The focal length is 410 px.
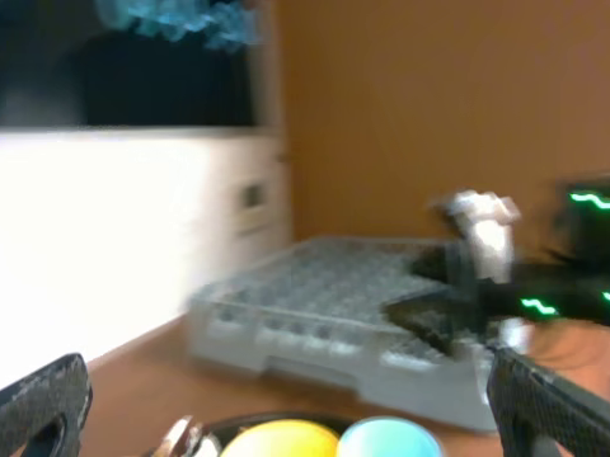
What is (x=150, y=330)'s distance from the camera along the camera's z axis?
797mm

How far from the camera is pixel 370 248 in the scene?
105.7 centimetres

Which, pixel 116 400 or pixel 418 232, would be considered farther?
pixel 418 232

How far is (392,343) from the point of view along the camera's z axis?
505mm

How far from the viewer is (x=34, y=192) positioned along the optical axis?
621mm

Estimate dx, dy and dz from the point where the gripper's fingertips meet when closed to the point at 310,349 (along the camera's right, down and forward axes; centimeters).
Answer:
(1.1, 13.2, 46.9)

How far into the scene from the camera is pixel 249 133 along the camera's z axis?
3.576ft

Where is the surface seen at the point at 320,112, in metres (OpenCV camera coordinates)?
(0.041, -0.305, 1.088)

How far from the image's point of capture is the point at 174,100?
87.1 centimetres

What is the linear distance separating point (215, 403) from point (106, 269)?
1.043ft

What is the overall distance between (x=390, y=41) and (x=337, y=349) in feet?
2.463

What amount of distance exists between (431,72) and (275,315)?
67.7 cm

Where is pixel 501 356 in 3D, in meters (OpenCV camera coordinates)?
(0.044, 0.028, 0.093)

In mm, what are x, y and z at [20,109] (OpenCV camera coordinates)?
(-430, -180, 607)

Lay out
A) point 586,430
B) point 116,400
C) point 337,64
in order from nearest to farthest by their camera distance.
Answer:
point 586,430 → point 116,400 → point 337,64

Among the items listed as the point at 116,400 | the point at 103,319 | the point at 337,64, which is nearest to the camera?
the point at 116,400

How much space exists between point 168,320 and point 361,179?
57.4 centimetres

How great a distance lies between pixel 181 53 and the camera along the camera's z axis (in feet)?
2.920

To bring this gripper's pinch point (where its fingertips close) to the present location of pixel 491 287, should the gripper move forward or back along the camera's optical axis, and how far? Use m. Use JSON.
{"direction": "forward", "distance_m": 0.269}

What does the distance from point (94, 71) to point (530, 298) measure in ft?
2.456

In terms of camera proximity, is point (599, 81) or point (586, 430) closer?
point (586, 430)

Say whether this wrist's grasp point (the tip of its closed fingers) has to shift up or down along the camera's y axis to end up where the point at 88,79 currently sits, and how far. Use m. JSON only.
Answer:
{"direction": "up", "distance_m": 0.293}

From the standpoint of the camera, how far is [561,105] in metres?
0.835

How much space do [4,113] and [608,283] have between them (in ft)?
2.474

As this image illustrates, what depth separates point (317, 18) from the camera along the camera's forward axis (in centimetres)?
104.5

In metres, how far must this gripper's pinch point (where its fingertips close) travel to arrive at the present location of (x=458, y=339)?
0.315
